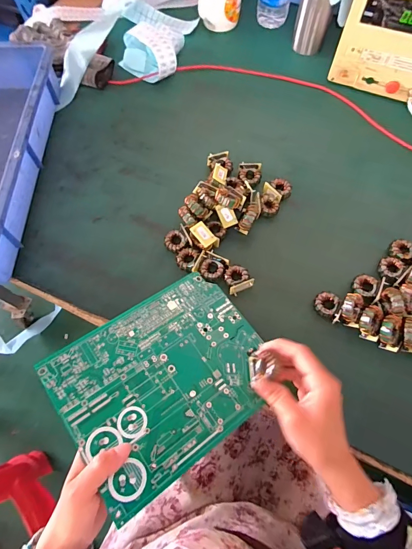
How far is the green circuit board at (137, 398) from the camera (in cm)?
36.5
